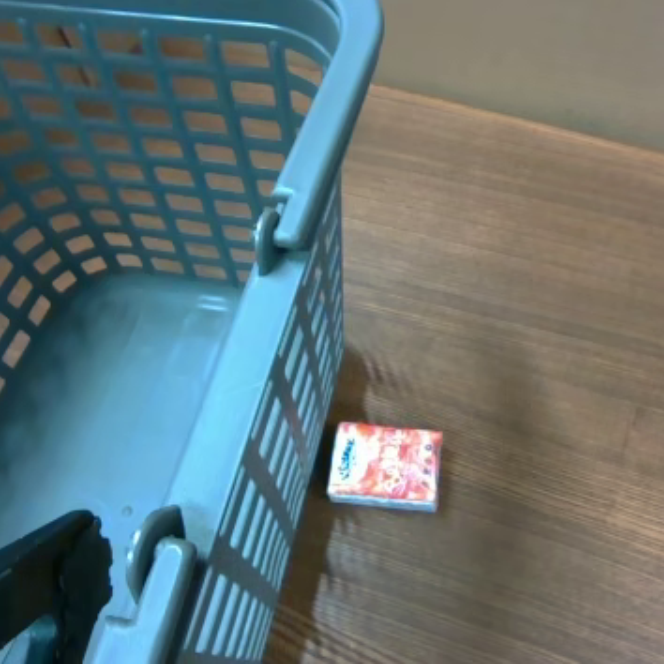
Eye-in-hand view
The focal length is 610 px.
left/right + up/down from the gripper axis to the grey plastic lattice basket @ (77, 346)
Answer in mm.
Left by 254 mm; down by 141 mm.
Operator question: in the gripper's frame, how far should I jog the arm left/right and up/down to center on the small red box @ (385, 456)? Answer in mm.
Left by 19 mm; down by 187 mm.
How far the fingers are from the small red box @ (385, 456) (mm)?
321 mm.
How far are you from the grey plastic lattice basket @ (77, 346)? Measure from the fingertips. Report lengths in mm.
442 mm.
